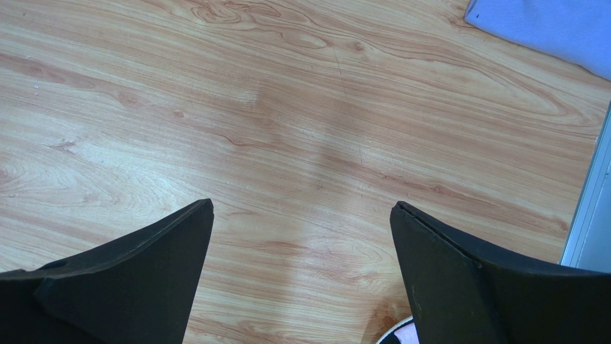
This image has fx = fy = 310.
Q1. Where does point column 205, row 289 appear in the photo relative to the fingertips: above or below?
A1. Below.

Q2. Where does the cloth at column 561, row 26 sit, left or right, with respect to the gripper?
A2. Right.

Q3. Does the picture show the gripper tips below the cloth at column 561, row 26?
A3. Yes.

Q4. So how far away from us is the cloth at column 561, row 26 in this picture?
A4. Approximately 28.2 cm.

